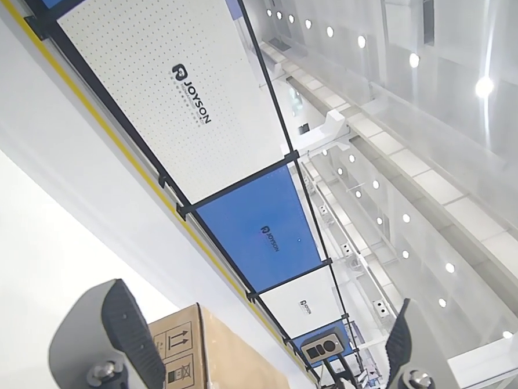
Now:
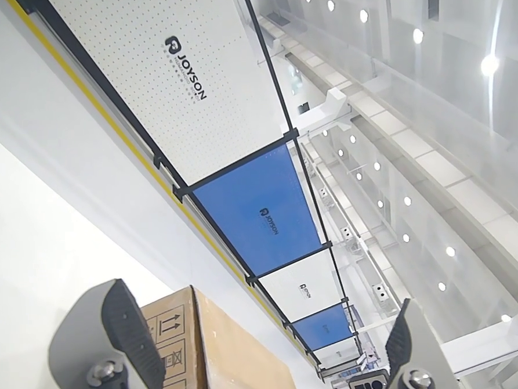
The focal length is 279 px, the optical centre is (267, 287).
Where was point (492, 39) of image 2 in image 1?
[485, 62]
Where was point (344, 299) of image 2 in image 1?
[345, 315]
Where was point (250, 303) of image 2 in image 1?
[252, 319]
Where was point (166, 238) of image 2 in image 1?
[169, 255]
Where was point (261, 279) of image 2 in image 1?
[261, 295]
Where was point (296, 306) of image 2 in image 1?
[296, 322]
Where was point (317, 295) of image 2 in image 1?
[317, 311]
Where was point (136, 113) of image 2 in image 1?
[143, 135]
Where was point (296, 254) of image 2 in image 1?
[296, 270]
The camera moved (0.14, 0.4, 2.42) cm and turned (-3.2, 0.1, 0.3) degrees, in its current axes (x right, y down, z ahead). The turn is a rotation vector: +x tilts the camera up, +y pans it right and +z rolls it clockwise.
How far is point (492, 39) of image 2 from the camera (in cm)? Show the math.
Match in image 1: (485, 62)
Lens distortion: too large to triangulate
Estimated depth ≈ 369.6 cm
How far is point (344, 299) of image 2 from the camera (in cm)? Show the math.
Match in image 1: (345, 315)
Lens distortion: small
With the camera's turn undone = (345, 315) rotated by (3.2, -0.1, -0.3) degrees = (344, 299)
Shift in x = 344 - 344 = 0 px, too small to triangulate
Estimated depth ≈ 422.7 cm
